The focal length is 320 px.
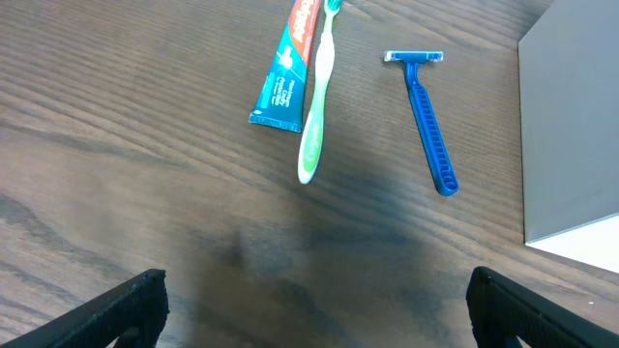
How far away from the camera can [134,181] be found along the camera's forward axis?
0.184 metres

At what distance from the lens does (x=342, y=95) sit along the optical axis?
0.229m

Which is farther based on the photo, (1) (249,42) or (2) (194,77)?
(1) (249,42)

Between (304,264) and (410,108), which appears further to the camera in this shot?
(410,108)

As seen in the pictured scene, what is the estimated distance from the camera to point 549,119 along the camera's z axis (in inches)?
7.96

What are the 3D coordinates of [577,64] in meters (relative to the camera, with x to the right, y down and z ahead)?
(0.165, -0.068, 0.192)

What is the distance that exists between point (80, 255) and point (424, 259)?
0.188 metres

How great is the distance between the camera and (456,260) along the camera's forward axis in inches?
7.26

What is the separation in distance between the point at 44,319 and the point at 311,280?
0.131 meters

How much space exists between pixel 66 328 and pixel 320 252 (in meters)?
0.128

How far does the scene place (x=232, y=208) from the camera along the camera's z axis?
18.3 centimetres

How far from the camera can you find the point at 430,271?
18.0 centimetres

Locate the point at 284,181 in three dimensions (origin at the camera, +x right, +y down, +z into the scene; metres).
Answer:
(-0.016, 0.004, 0.195)

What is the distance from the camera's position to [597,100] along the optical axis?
170 millimetres

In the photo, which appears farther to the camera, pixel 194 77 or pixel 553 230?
pixel 194 77

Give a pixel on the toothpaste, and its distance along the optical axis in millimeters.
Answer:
[289, 67], 217 millimeters

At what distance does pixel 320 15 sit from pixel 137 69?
14.9cm

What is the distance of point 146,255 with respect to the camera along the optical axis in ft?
0.548
